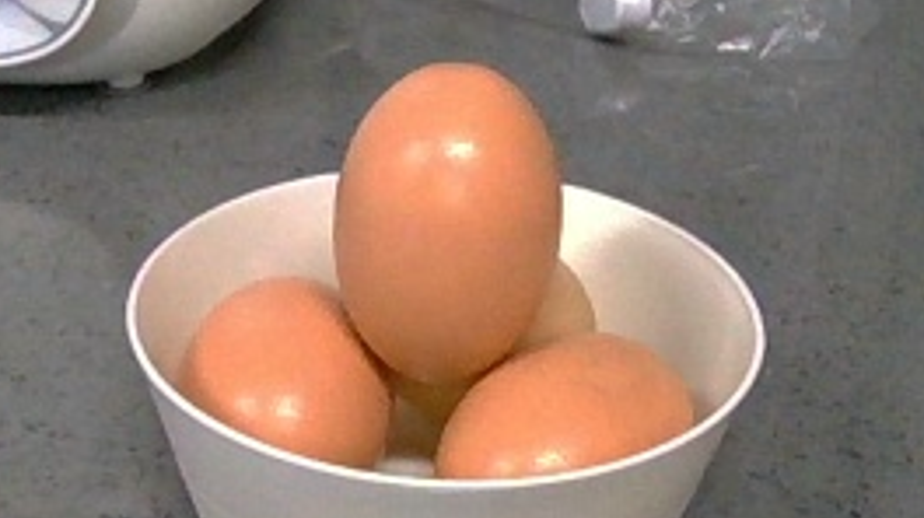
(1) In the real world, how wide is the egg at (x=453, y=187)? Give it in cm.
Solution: 4.1
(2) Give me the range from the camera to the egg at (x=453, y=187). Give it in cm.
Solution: 24.6
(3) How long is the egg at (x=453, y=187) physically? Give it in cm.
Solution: 5.9
